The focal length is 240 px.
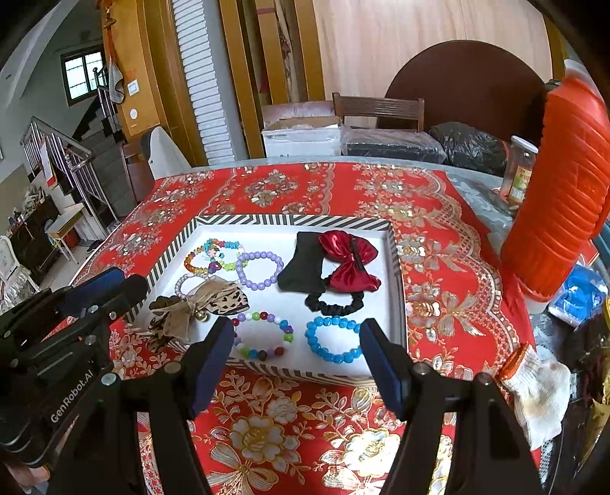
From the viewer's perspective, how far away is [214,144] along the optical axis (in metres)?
1.131

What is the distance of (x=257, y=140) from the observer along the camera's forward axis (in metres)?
1.081

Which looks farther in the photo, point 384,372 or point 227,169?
point 227,169

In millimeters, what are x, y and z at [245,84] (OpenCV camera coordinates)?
(-234, -844, 870)

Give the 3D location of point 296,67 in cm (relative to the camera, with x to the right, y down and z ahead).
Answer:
(1.0, -95.7, 86.9)

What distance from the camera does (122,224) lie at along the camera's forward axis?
1.742ft

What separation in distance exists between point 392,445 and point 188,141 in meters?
1.426

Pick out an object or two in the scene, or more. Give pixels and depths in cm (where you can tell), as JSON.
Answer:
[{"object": "black scrunchie", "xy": [336, 309], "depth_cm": 25.1}, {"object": "purple bracelet", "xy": [260, 270]}, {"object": "leopard-print bow clip", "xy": [206, 305], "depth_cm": 26.1}, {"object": "multicolour bracelet", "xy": [263, 339]}, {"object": "white glove", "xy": [538, 392]}, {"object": "tall orange flask", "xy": [561, 190]}]

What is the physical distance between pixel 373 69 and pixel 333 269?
42.44 inches

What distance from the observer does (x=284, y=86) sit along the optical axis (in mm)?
862

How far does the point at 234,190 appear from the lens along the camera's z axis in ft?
1.717

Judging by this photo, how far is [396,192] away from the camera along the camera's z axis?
1.443 ft

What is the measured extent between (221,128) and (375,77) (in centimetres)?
82.8

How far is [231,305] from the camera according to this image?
28.0 centimetres

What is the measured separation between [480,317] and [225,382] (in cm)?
31.1

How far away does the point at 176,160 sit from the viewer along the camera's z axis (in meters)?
1.049

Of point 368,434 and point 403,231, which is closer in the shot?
point 368,434

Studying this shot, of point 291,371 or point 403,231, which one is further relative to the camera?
point 403,231
